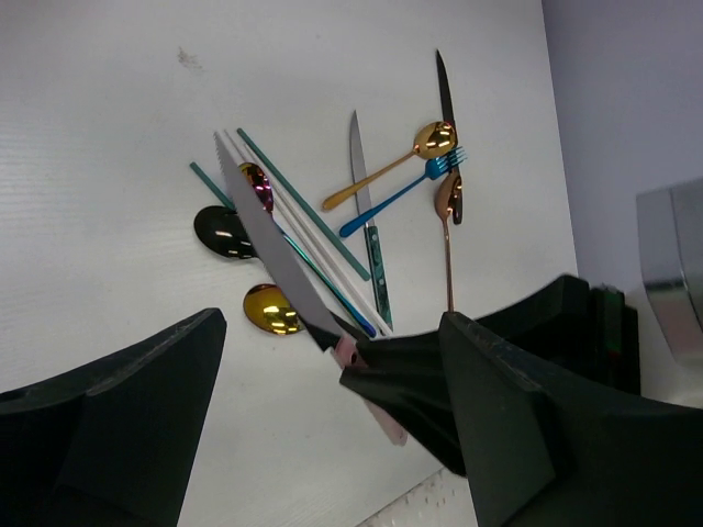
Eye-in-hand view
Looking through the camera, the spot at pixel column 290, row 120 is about 0.391 metres away.
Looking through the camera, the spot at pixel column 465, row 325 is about 0.124 metres away.
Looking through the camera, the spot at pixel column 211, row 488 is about 0.329 metres away.
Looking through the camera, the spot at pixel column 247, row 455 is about 0.349 metres away.
